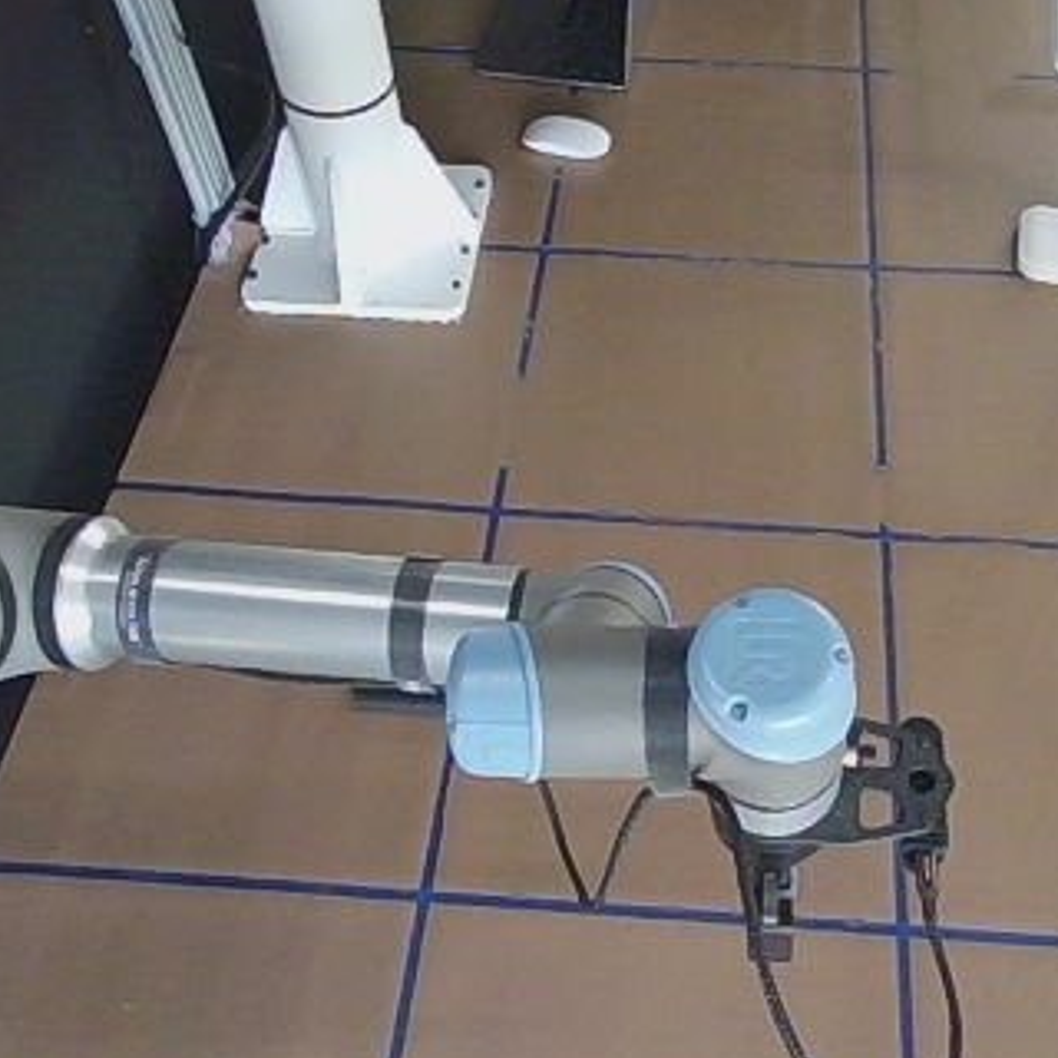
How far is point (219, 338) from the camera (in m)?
1.40
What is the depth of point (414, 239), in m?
1.42
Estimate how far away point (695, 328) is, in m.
1.41
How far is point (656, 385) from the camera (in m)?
1.36
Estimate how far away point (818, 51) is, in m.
1.72
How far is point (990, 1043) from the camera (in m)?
0.96
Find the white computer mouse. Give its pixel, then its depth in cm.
(563, 137), 157.4 cm
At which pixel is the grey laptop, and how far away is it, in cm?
(567, 24), 173.8 cm
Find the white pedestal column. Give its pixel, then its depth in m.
(362, 216), 1.381 m
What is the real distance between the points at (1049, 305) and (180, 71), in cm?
100.2
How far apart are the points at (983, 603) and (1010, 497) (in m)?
0.14
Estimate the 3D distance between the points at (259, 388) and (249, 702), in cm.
39.6
